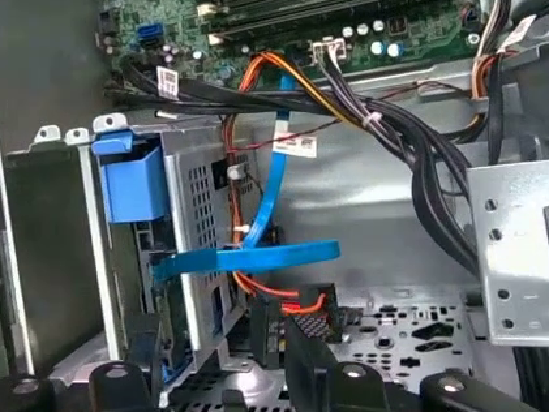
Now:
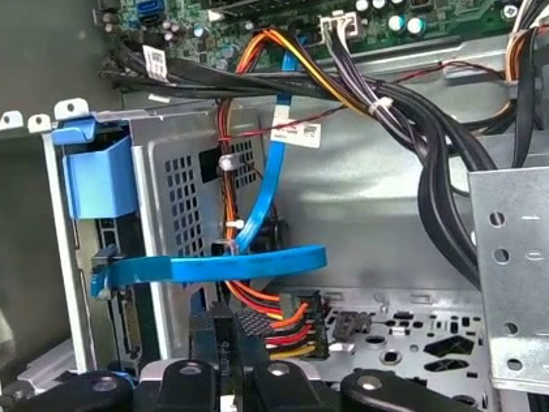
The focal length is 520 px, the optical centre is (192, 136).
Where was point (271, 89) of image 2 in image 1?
[273, 105]
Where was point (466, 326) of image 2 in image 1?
[444, 314]
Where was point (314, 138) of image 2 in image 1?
[311, 150]
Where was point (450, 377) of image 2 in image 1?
[438, 355]
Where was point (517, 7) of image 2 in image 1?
[479, 35]
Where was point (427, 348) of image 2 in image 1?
[414, 334]
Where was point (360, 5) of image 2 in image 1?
[346, 32]
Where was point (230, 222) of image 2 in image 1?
[237, 227]
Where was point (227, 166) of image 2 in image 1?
[235, 175]
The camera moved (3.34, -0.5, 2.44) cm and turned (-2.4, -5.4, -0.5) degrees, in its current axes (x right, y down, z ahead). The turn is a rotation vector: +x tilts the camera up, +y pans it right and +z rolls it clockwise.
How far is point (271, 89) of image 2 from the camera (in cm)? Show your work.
Match in image 1: (273, 105)
Lens distortion: small
Corrected for the turn = (273, 105) rotated by (2.4, 5.4, 0.5) degrees = (325, 83)
Disparity in x = 325 − 271 = 54 px
Pixels from centre = 325 − 192 = 133 px
Depth = (focal length × move right − pixels from centre × move ahead) ÷ disparity = (520 × 3.34 − 133 × 2.44) ÷ 54 = (1736.8 − 324.52) ÷ 54 = 1412.28 ÷ 54 = 26.2 cm
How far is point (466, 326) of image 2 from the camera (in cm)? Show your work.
Match in image 1: (444, 314)
Lens distortion: small
Corrected for the turn = (444, 314) rotated by (2.4, 5.4, 0.5) degrees = (502, 301)
Disparity in x = 502 − 466 = 36 px
Pixels from centre = 502 − 192 = 310 px
Depth = (focal length × move right − pixels from centre × move ahead) ÷ disparity = (520 × 3.34 − 310 × 2.44) ÷ 36 = (1736.8 − 756.4) ÷ 36 = 980.4 ÷ 36 = 27.2 cm
